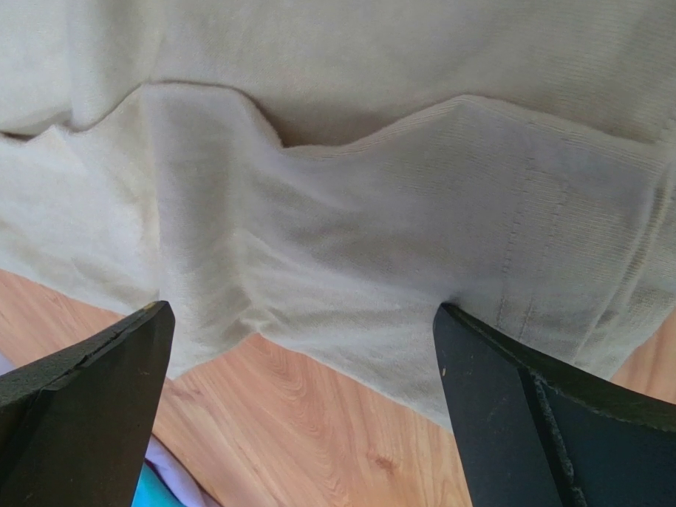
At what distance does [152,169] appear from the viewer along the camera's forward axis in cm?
16.5

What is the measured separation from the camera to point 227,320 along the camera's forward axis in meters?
0.201

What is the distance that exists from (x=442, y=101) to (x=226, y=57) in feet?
0.186

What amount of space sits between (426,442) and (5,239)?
265mm

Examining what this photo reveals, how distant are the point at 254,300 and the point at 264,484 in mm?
293

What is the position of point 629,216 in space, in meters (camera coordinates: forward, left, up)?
(0.102, -0.060, 0.007)

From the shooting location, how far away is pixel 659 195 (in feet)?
0.319

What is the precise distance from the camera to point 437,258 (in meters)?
0.137

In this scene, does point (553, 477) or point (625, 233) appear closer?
point (553, 477)

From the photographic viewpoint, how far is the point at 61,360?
9.2 centimetres

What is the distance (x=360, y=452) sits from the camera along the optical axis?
0.873ft

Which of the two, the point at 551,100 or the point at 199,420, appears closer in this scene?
the point at 551,100

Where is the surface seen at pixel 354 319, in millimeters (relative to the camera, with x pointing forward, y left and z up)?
(172, -5, -24)

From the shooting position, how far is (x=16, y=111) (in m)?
0.181

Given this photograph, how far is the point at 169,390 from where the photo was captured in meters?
0.361

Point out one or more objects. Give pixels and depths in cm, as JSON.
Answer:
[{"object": "hem", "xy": [591, 217], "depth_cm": 10.7}]

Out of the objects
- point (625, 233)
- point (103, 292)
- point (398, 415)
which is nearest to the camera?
point (625, 233)

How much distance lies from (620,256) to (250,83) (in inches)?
3.85
